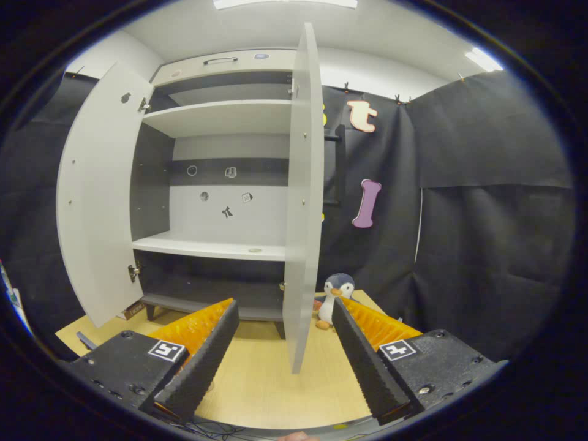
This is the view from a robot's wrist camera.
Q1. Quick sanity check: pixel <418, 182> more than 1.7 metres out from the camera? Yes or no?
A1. no

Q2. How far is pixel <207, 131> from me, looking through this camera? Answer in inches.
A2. 23.4

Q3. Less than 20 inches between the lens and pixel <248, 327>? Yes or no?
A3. no

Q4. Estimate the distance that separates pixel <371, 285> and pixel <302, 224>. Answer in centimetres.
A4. 103.8

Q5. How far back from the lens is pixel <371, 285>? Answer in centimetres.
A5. 107.4

